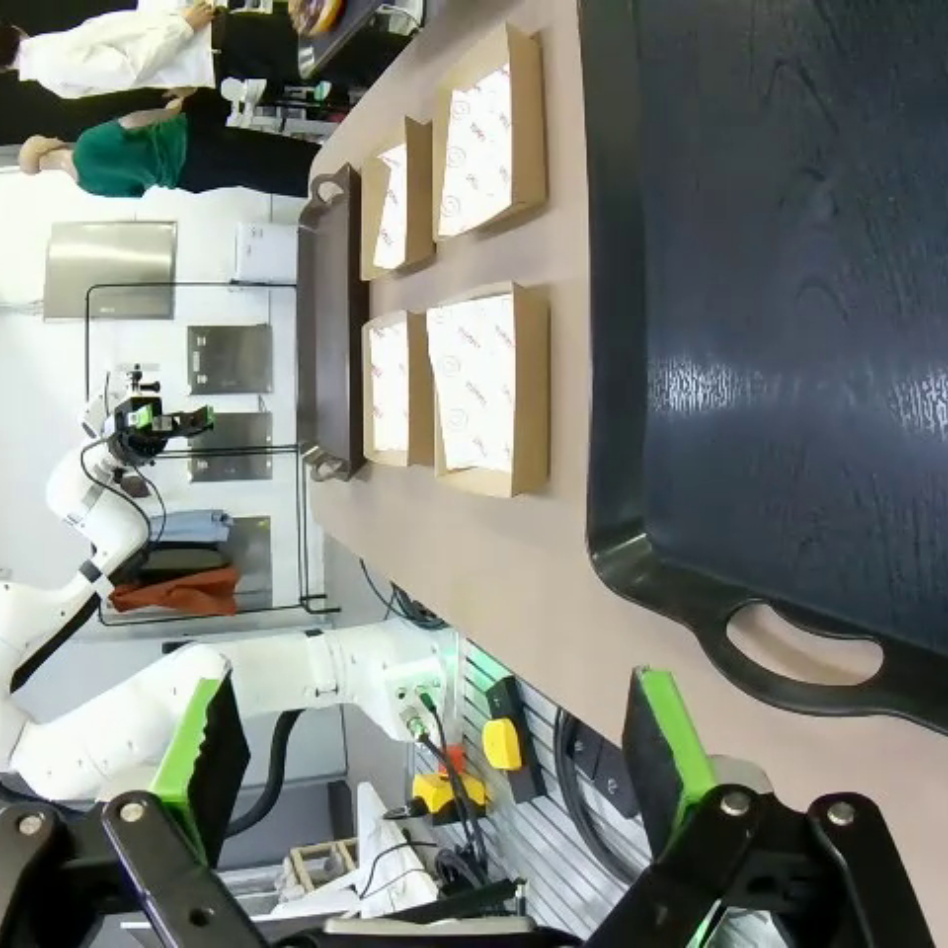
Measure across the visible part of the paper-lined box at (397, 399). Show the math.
Physical span ≈ 14.2 cm
Opposite edges: (396, 315), (399, 465)
Span in the image = √((399 - 396)² + (465 - 315)²) = 150 px
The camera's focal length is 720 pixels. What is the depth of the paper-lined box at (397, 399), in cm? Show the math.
Distance = focal length · physical span / span in the image = 720 · 14.2 / 150 = 68.2 cm
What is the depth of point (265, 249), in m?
3.904
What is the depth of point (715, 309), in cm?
31.5
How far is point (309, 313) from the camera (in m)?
1.055
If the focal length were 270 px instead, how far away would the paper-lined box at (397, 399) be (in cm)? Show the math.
Distance = focal length · physical span / span in the image = 270 · 14.2 / 150 = 25.6 cm
